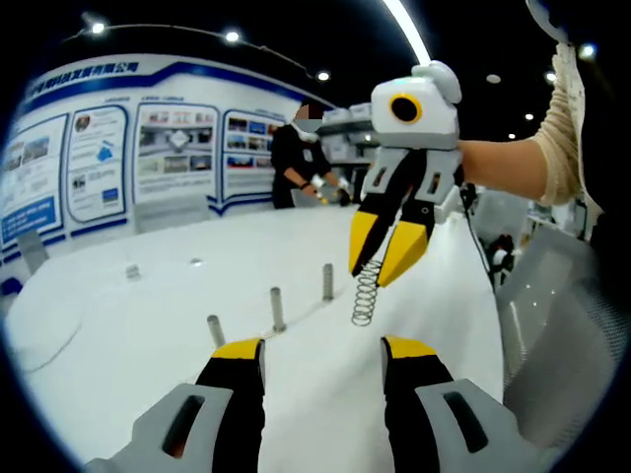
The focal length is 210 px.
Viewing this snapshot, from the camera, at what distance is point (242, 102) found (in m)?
1.975

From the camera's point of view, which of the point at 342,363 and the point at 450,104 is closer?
the point at 450,104

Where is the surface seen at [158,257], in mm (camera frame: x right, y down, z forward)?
(-437, 44, 444)

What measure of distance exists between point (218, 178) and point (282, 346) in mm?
2261

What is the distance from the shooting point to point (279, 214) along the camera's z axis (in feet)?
3.913

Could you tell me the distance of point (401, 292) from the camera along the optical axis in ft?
1.088

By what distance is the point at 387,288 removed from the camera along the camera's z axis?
1.140 feet

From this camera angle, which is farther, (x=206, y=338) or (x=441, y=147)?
(x=206, y=338)

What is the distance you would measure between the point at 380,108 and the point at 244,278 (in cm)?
35.1

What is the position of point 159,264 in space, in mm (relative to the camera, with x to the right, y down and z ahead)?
(-396, 57, 405)

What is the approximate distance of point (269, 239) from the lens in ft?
2.091

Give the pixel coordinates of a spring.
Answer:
(365, 292)

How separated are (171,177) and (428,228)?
87.05 inches

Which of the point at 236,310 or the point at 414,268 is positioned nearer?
the point at 236,310

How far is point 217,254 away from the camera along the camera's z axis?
491 millimetres

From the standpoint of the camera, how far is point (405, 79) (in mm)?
124

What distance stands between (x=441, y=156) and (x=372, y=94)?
79mm

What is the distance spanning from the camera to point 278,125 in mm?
2472
